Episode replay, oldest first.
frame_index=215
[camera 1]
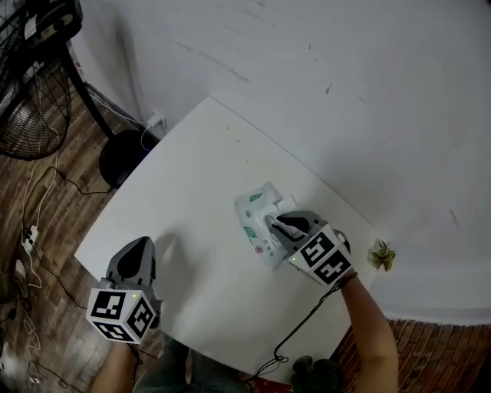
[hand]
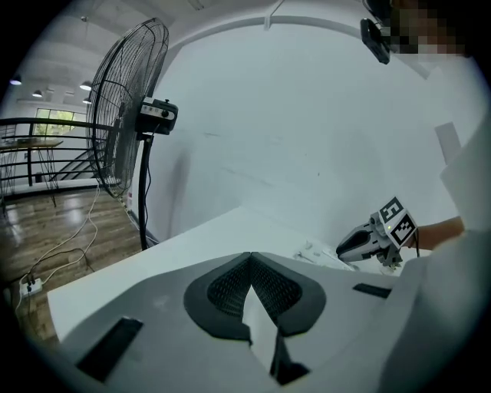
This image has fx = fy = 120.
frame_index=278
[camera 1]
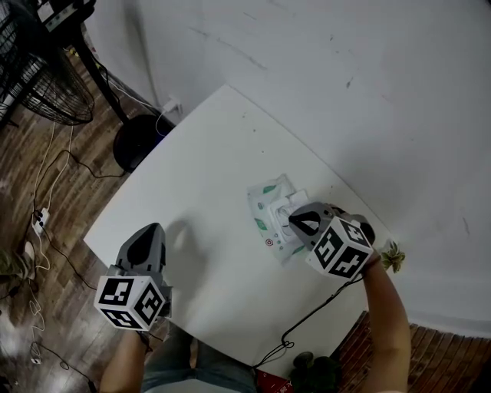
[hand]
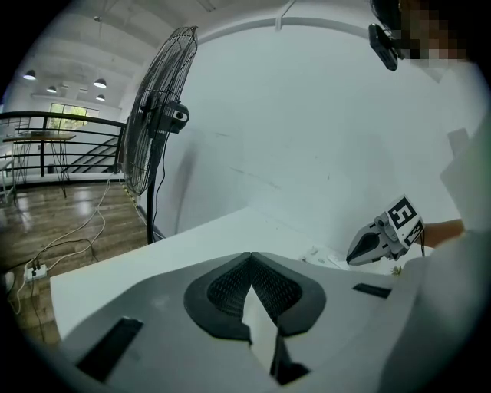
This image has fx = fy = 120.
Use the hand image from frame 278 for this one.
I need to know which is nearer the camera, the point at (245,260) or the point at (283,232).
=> point at (245,260)
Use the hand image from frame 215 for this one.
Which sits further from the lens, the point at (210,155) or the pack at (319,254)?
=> point at (210,155)
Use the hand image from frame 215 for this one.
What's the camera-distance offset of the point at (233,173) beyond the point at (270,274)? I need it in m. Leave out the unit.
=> 0.457
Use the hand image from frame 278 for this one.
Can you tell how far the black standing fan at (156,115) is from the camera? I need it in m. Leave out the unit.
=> 0.338
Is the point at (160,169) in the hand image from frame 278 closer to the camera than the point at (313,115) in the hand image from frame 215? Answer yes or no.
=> no
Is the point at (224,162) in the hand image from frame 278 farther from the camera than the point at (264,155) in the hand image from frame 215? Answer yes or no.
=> yes
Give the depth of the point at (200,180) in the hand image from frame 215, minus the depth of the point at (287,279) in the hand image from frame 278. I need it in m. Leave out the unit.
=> 0.536
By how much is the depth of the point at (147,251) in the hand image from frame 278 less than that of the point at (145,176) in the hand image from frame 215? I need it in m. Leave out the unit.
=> 0.312
